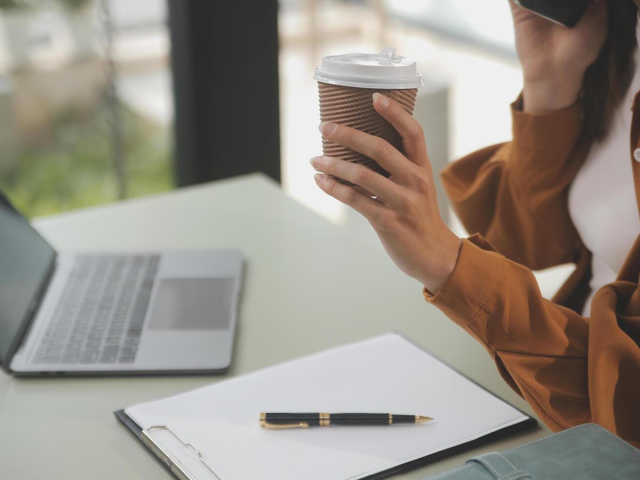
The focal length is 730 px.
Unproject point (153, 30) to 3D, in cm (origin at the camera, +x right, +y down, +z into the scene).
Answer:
(-51, -64, 223)

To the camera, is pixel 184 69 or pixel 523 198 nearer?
pixel 523 198

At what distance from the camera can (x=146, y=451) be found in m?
0.77

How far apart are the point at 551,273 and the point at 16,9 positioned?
166cm

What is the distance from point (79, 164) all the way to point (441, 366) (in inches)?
69.7

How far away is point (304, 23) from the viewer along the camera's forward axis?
287 cm

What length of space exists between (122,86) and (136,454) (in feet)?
5.80

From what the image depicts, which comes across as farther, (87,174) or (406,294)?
(87,174)

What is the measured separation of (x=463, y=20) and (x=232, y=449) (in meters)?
2.22

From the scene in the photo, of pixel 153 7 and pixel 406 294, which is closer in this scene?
pixel 406 294

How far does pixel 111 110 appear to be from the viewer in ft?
7.64

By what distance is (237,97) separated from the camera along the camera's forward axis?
218cm

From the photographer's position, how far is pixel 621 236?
92 cm

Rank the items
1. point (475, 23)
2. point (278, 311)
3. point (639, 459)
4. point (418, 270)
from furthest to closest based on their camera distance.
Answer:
point (475, 23) > point (278, 311) > point (418, 270) > point (639, 459)

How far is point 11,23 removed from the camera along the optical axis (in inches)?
82.9

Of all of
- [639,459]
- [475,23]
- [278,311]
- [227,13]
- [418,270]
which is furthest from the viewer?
[475,23]

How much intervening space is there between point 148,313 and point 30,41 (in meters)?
1.48

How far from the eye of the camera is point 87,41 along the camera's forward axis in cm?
222

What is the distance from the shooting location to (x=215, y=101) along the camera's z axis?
85.3 inches

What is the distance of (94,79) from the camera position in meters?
2.27

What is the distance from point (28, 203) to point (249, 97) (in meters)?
0.78

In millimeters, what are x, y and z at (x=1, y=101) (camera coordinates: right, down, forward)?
(-968, -422, 2207)

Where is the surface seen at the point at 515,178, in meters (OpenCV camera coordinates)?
(0.29, -0.09, 1.10)
